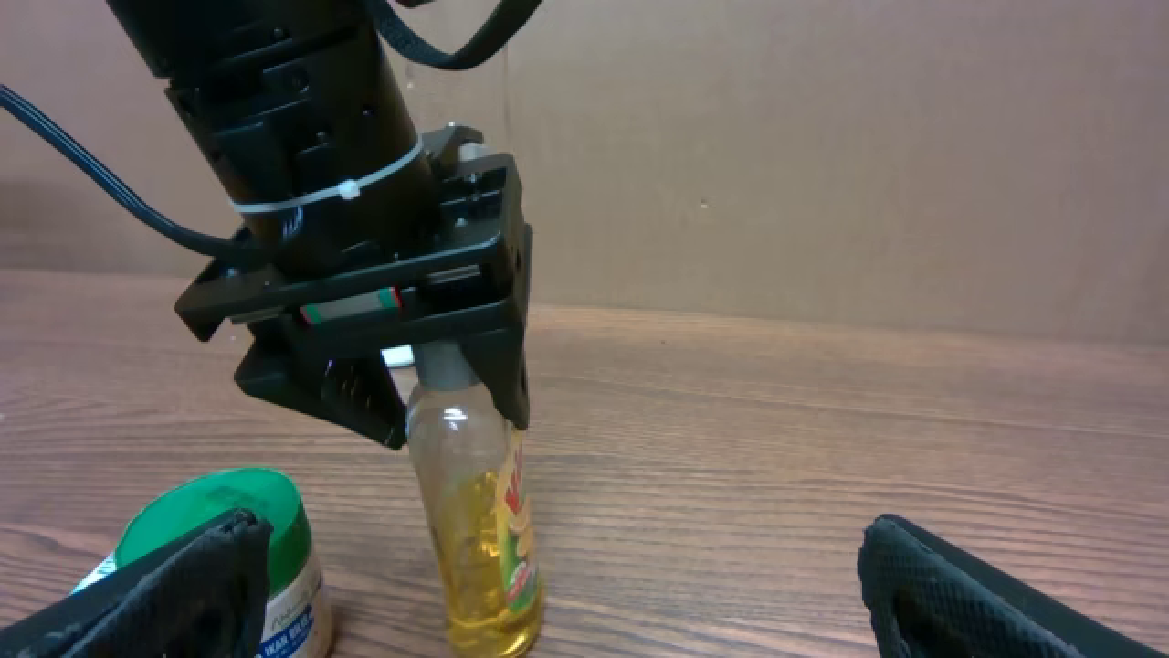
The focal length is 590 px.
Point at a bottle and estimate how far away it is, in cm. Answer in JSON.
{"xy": [464, 441], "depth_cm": 21.8}
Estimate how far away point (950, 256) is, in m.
0.56
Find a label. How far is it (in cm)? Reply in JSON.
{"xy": [514, 509], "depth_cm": 24.3}
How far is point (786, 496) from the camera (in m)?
0.38
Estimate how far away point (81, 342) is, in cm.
56.2
